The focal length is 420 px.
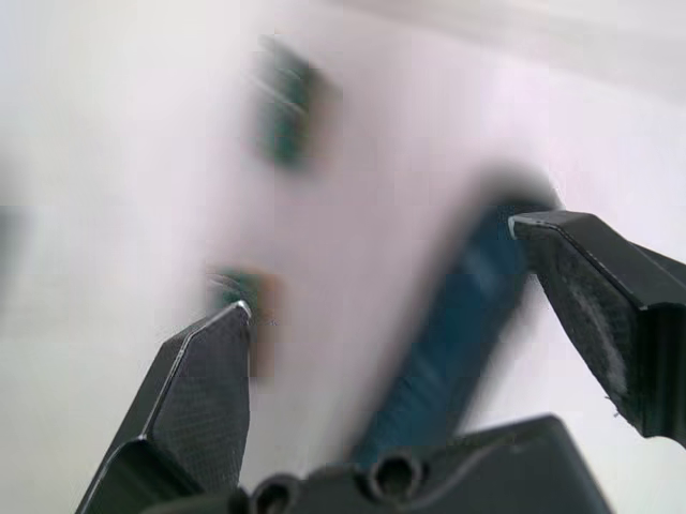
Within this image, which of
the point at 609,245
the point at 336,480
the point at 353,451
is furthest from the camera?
the point at 353,451

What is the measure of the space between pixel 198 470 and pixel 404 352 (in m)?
0.116

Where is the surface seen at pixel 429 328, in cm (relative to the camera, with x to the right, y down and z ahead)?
(3.5, 3.1, 17.5)

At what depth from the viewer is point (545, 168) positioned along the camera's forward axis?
0.590ft

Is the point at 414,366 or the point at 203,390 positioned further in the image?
the point at 414,366

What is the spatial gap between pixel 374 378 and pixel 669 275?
125mm

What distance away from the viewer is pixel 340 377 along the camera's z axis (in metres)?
0.174

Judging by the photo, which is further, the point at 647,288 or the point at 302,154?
the point at 302,154

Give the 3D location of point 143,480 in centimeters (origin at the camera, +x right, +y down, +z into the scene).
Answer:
(-3.0, 3.4, 6.3)

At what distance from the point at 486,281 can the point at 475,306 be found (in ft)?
0.038

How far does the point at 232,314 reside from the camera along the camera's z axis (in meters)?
0.104

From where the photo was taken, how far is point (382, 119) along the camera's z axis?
181 mm

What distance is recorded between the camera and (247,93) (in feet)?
0.598

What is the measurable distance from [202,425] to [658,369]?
2.96 inches

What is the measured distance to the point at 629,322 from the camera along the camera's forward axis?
6.4 centimetres

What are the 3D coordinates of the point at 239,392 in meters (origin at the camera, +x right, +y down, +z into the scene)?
(-0.023, 0.031, 0.094)

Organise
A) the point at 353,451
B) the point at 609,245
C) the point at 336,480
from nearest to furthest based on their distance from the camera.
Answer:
the point at 336,480 < the point at 609,245 < the point at 353,451

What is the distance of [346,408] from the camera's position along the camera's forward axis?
173 millimetres

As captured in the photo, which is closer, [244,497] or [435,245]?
[244,497]

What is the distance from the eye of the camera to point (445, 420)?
0.563ft

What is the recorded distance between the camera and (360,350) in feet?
0.573

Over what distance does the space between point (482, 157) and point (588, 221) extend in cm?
10.5

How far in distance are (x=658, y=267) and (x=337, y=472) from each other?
0.193 feet
